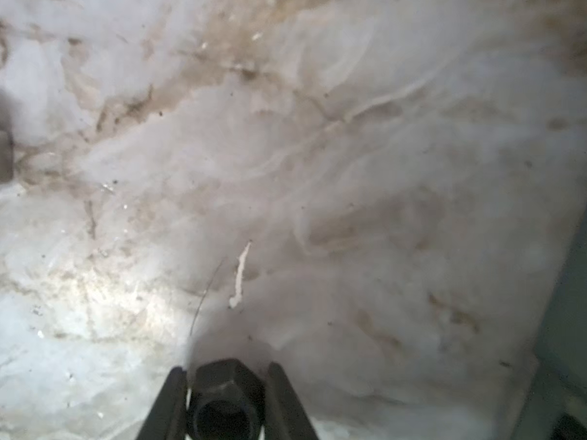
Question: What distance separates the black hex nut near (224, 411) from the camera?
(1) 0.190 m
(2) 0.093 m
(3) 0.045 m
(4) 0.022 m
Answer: 2

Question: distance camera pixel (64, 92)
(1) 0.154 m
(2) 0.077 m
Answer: 2

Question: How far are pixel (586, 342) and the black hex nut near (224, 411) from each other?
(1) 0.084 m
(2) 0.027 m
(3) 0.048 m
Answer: 1

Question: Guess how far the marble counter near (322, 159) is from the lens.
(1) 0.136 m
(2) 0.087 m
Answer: 2

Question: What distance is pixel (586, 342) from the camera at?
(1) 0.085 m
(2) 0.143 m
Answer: 1

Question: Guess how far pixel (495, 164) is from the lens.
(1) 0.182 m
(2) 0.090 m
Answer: 2

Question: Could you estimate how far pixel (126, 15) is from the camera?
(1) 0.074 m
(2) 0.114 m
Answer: 1

